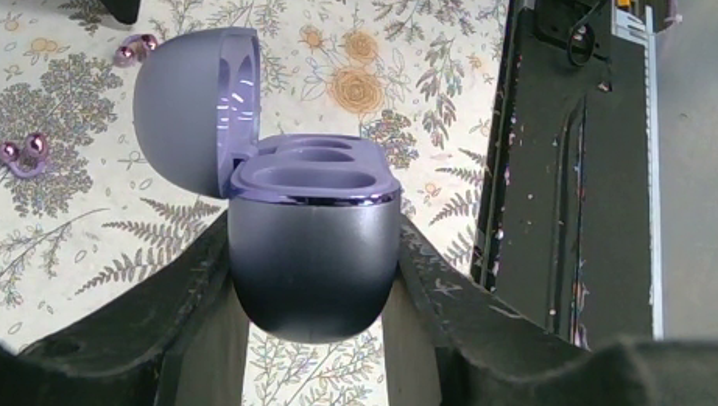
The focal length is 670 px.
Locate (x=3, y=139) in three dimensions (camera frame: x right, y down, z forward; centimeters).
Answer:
(-22.0, -3.9, 40.1)

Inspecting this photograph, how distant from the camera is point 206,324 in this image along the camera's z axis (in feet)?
0.285

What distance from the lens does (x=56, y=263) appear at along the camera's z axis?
15.07 inches

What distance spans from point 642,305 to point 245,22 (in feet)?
1.154

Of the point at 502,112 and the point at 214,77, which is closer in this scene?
the point at 214,77

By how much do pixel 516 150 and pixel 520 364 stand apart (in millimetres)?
456

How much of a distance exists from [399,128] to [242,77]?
38.9 cm

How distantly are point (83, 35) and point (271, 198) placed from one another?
0.410 m

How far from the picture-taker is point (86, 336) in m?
0.078

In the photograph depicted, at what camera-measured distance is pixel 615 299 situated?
1.583ft

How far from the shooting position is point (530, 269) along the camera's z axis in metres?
0.475

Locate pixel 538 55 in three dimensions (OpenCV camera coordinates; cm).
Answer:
(15.0, -12.5, 56.0)

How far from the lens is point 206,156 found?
97mm

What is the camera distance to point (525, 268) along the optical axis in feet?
1.557

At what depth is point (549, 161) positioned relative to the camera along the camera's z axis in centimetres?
51.9

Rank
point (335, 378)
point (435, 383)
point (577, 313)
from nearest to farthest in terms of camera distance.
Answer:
1. point (435, 383)
2. point (335, 378)
3. point (577, 313)

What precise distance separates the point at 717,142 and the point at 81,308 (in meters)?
0.517

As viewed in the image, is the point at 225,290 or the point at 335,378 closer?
the point at 225,290

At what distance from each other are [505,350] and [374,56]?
1.493ft

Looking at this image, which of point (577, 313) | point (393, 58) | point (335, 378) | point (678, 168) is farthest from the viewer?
point (678, 168)

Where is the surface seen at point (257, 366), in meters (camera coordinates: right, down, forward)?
(-0.059, 0.094, 0.395)

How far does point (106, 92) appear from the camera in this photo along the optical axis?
1.422 ft

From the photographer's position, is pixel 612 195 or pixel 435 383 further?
pixel 612 195
